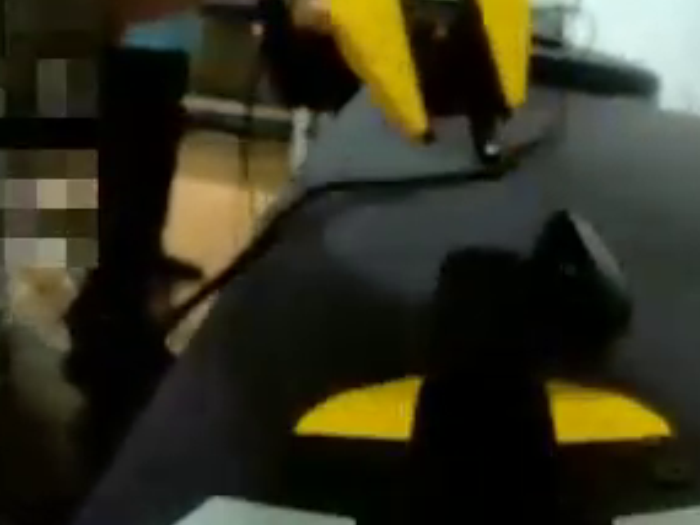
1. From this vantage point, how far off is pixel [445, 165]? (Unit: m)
0.308 m
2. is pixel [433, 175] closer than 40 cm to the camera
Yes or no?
yes
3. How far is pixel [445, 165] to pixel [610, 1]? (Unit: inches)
60.5 in
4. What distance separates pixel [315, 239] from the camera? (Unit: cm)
21.6 cm
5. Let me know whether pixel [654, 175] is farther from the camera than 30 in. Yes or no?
no
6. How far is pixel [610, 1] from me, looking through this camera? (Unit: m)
1.381 m
